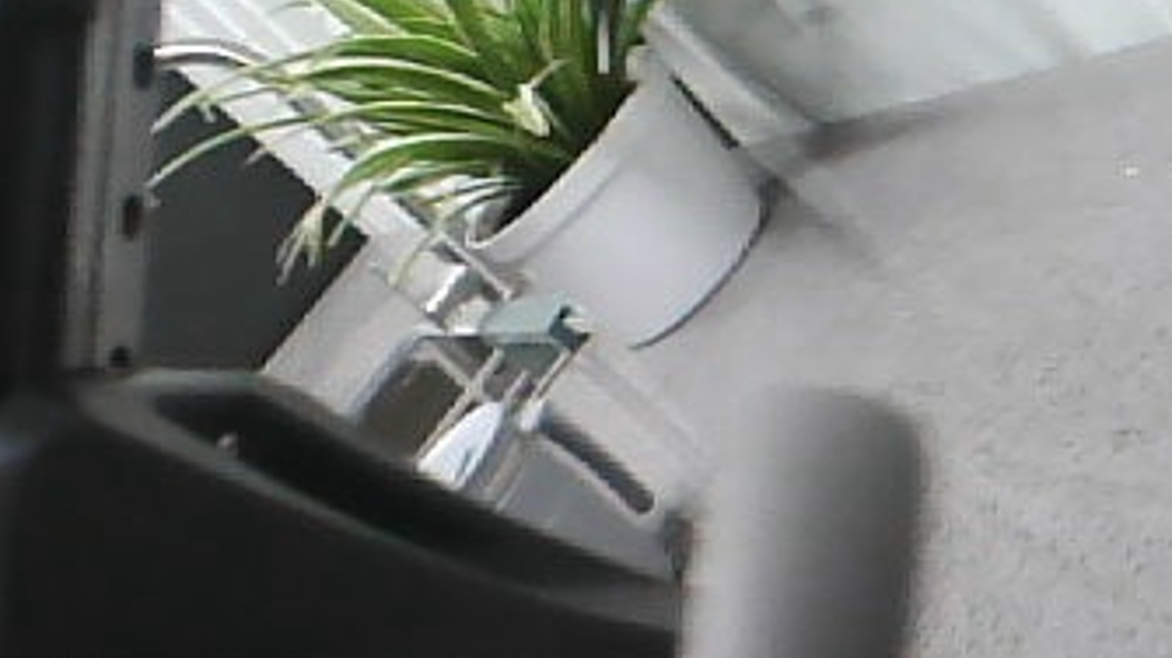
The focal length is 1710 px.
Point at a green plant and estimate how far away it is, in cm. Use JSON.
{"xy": [463, 85], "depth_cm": 105.9}
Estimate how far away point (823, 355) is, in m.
0.934
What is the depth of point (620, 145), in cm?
106.4
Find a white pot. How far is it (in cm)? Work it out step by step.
Location: (652, 222)
Endpoints: (568, 296), (720, 141)
Size in the image = sqrt((720 - 568)**2 + (296 - 141)**2) = 217 px
True size ~ 14.2 cm
Distance from the camera = focal length * true size / size in the image = 1710 * 14.2 / 217 = 111.9 cm
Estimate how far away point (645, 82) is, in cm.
107.9
